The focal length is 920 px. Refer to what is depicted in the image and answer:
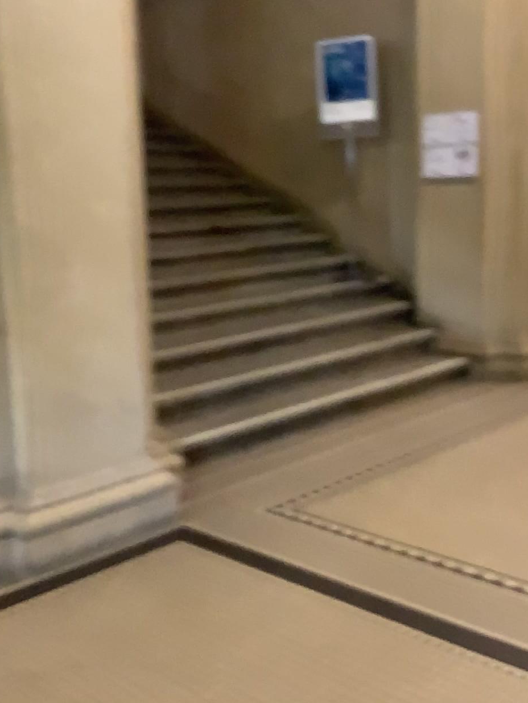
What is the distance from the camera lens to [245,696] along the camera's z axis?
258 cm

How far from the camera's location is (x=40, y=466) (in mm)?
3524

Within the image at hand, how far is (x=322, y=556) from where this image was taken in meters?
3.52

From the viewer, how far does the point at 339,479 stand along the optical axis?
439 centimetres

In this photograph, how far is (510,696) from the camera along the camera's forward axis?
255 centimetres

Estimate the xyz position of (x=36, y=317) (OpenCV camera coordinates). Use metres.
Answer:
(-0.84, -0.13, 3.42)

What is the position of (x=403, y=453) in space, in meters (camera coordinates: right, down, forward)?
(0.71, 0.52, 4.72)

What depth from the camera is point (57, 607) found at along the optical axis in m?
3.17

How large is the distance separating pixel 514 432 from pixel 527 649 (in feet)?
7.66

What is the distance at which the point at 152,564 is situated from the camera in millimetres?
3492

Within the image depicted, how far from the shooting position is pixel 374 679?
2.65 m

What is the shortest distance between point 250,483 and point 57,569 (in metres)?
1.20

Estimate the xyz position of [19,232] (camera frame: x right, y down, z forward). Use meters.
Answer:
(-0.89, -0.43, 3.33)

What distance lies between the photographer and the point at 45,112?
10.9ft
